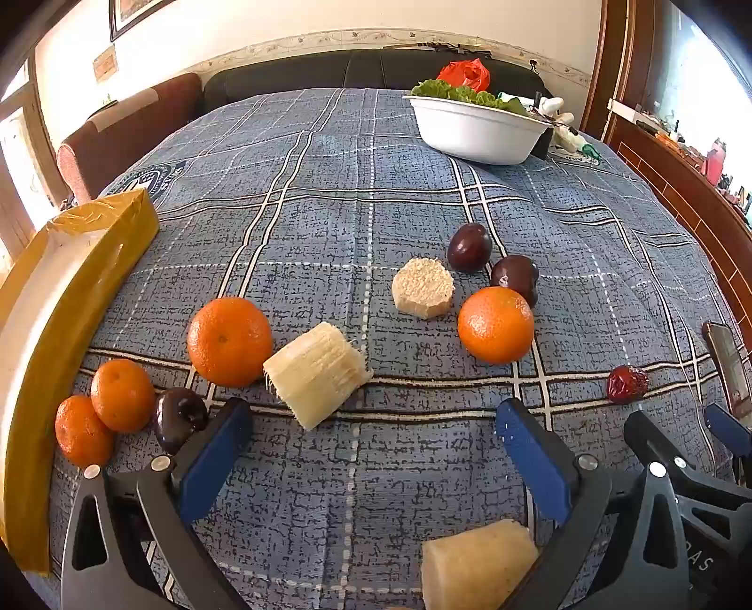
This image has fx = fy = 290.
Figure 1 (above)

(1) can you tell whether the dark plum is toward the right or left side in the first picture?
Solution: left
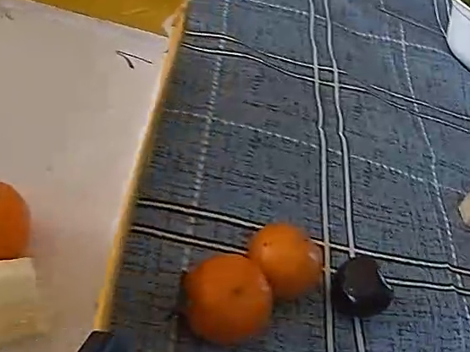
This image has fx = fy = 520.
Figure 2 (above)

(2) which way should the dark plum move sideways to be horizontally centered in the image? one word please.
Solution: left
